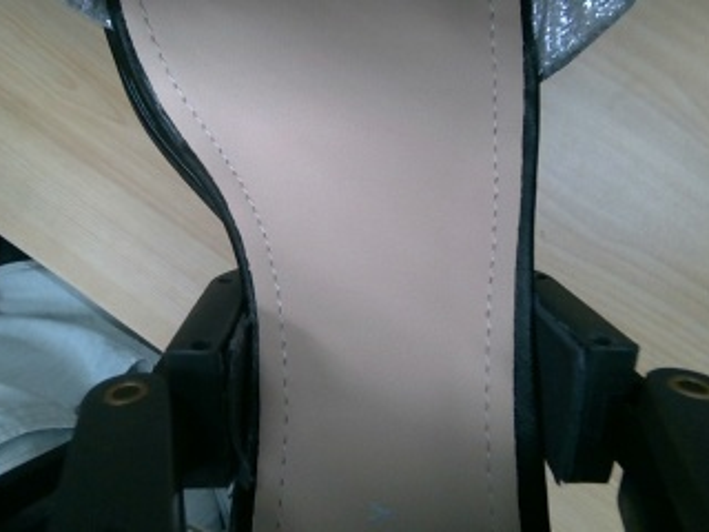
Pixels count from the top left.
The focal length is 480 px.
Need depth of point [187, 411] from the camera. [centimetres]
6.3 cm
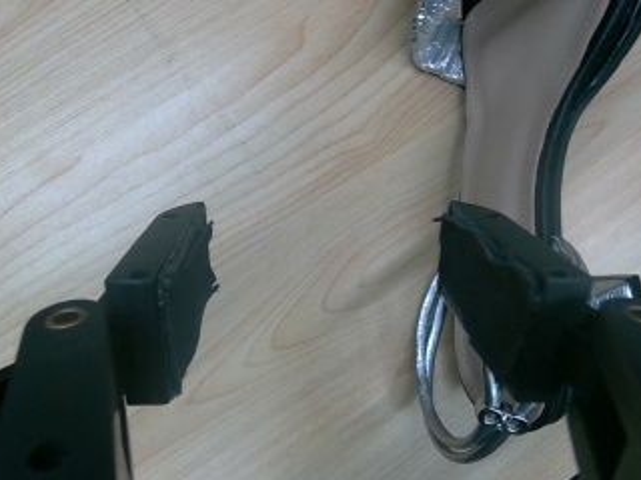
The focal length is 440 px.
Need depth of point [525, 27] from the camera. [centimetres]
18.9 cm
